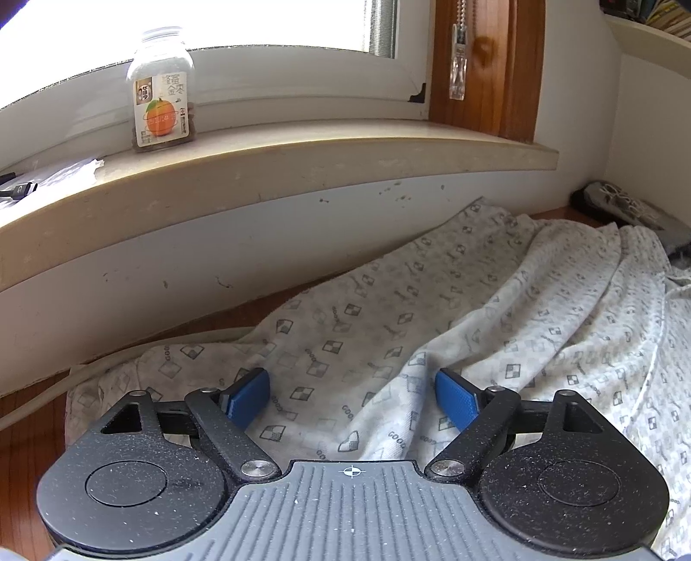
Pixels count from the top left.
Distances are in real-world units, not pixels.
Operator: Any idea how far the spot at pixel [261, 173] is from the spot at pixel [223, 247]? Round it.
Robot: They're about 0.07 m apart.
Operator: Report the depth value at the spot at pixel [345, 219]. Round it.
Robot: 0.23 m.
Operator: What's farther from the viewpoint: the spot at pixel [460, 327] or the spot at pixel [279, 176]?
Robot: The spot at pixel [460, 327] lies farther out.
Operator: i need the depth for the spot at pixel [355, 342]
Round it.
Robot: It's roughly 0.18 m from the lens.
Operator: what is distance of the spot at pixel [223, 247] to the camera
Round it.
Robot: That's 0.19 m.
Operator: What distance is the spot at pixel [369, 161] from the camera at? Round it.
Robot: The camera is 0.18 m from the spot at pixel [369, 161].
Operator: What's the 3D distance the spot at pixel [369, 161] to the spot at pixel [345, 219]? Round it.
Robot: ~0.06 m
Operator: Can you estimate how far the spot at pixel [460, 327] is from the spot at pixel [279, 176]? Round it.
Robot: Straight line: 0.13 m.
